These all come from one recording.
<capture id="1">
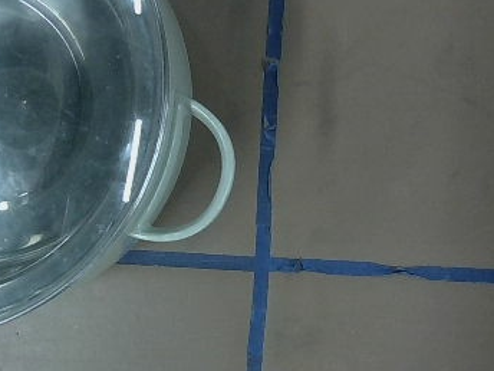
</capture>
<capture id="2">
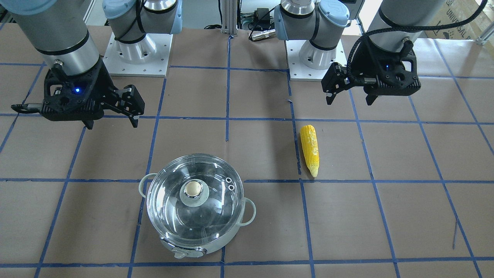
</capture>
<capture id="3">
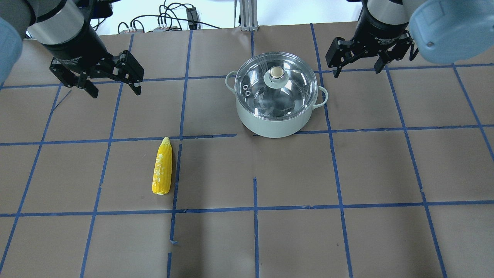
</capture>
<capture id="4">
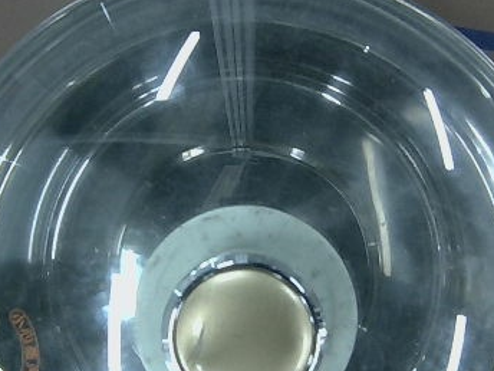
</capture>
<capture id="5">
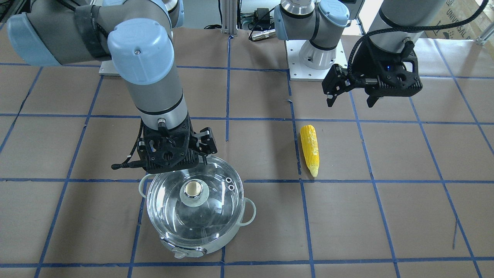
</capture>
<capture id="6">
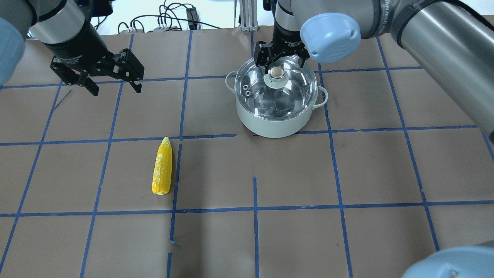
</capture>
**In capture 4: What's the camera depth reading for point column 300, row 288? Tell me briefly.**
Depth: 0.181 meters.

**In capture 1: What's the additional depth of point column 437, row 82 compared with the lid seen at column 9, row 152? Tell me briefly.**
It's 0.058 meters farther away.

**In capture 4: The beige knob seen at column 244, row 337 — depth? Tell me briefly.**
Close to 0.176 meters.

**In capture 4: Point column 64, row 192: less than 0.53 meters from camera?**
Yes

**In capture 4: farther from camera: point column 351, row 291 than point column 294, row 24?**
No

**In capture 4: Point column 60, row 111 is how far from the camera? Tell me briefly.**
Around 0.252 meters.

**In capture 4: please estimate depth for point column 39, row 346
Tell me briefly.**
0.273 meters from the camera.

